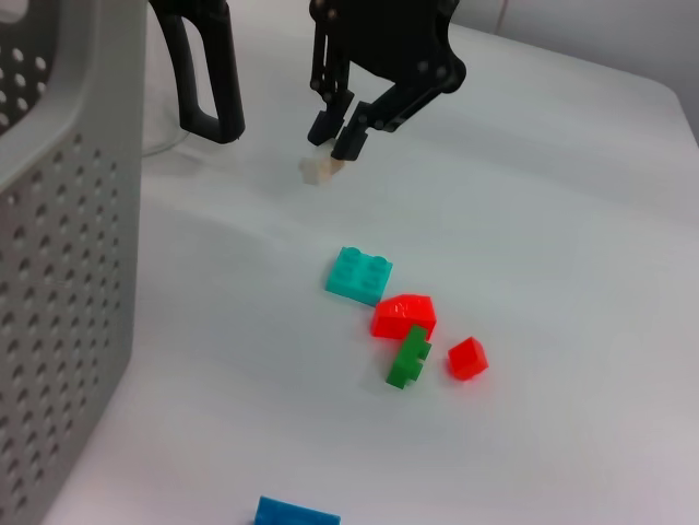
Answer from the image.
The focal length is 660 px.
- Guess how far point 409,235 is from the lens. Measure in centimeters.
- Depth: 41.6 cm.
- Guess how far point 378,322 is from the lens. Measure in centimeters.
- Depth: 33.9 cm.
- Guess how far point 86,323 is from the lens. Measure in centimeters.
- Depth: 22.0 cm.
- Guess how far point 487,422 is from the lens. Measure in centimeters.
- Depth: 31.7 cm.
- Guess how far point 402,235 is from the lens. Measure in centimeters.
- Depth: 41.5 cm.
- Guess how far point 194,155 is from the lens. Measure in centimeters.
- Depth: 43.7 cm.
